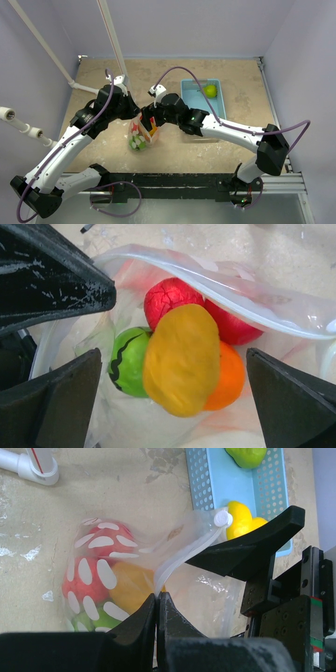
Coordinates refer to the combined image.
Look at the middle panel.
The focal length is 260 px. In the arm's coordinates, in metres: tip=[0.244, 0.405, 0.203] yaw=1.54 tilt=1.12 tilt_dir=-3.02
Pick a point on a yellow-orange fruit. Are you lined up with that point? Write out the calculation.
Yellow-orange fruit: at (182, 358)
Where the gripper would land if it went straight down: (195, 361)
Offset right in the picture ≈ -0.009 m
Offset up in the picture ≈ 0.003 m
Picture right, in the arm's axes = (cos(yaw), sin(yaw)) = (cos(1.54), sin(1.54)) = (0.031, 1.000)
Picture up, in the arm's axes = (-sin(yaw), cos(yaw)) = (-1.000, 0.031)
Move = offset right · picture right + offset up · picture up = -0.009 · (0.031, 1.000) + 0.003 · (-1.000, 0.031) = (-0.003, -0.009) m
Target = tip + move = (0.244, 0.405) + (-0.003, -0.009) = (0.241, 0.396) m
Length of the move = √((-0.003)² + (-0.009)²) = 0.009 m
Lined up (within 0.02 m)? 0.009 < 0.02, so yes
